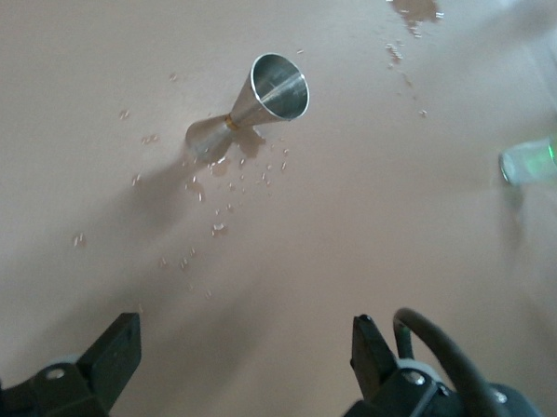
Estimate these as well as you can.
distance from fingertips to the jigger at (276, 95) (centimeters) = 17
